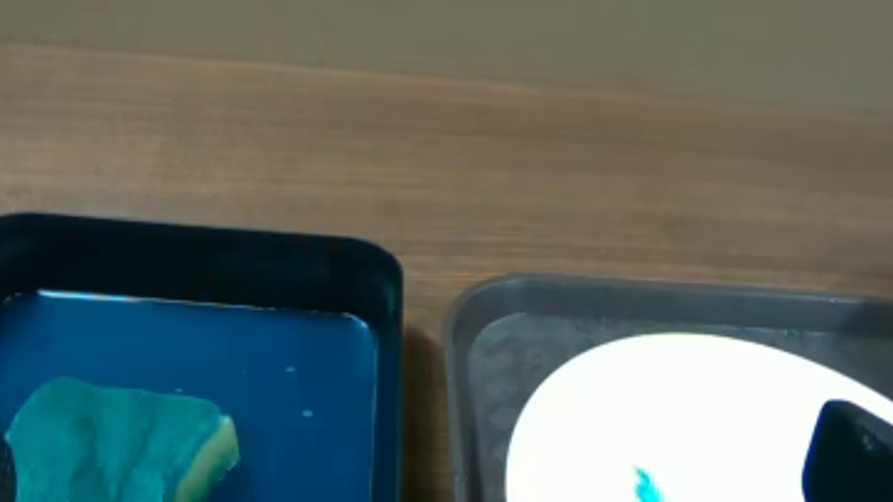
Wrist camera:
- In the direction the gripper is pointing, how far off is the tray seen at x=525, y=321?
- 23.3 cm
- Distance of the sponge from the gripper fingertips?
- 19.1 cm
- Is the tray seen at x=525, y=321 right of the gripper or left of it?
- right
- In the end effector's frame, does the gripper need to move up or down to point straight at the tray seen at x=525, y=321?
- down
